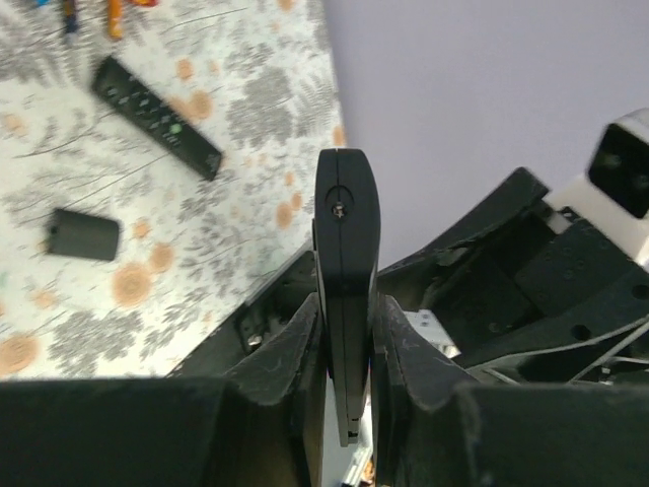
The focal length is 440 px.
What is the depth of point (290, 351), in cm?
9.1
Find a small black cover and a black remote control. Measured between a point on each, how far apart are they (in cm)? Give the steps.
Small black cover: pixel (82, 233), depth ≈ 35.9 cm
Black remote control: pixel (118, 86), depth ≈ 37.5 cm
Difference in the image plane ≈ 13.0 cm
Depth difference = 37.5 − 35.9 = 1.6 cm
Total distance = √(difference in the image plane² + depth difference²) = √(13.0² + 1.6²) = 13.1 cm
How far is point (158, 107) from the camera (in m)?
0.41
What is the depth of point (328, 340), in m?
0.10
